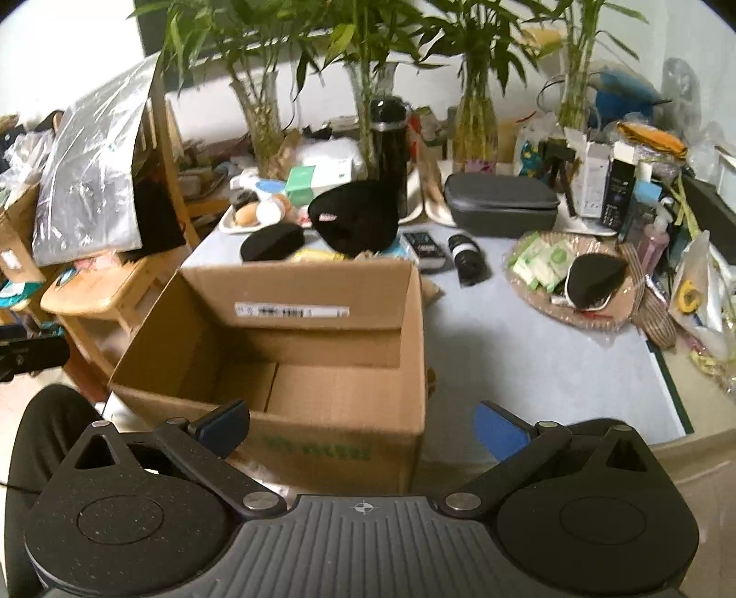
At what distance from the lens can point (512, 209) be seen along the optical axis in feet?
1.718

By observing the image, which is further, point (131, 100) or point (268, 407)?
point (131, 100)

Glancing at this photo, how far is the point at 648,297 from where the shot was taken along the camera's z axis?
42.3cm

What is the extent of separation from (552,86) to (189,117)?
55.25 inches

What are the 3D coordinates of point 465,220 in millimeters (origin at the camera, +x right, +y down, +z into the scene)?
(174, -171, 561)

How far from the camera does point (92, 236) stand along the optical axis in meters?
0.649

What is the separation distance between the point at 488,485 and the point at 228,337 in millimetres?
392

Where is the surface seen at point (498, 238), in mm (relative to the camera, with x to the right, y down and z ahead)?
(242, -148, 580)

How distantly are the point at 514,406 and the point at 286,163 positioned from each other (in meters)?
0.652

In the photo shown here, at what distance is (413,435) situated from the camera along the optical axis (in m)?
0.198

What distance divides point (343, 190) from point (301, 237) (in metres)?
0.147

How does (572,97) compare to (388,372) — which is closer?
(388,372)

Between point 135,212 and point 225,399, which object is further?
point 135,212

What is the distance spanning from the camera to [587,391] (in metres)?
0.369

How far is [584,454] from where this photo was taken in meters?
0.072

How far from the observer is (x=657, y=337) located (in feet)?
1.251

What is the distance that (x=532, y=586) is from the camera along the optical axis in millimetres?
34
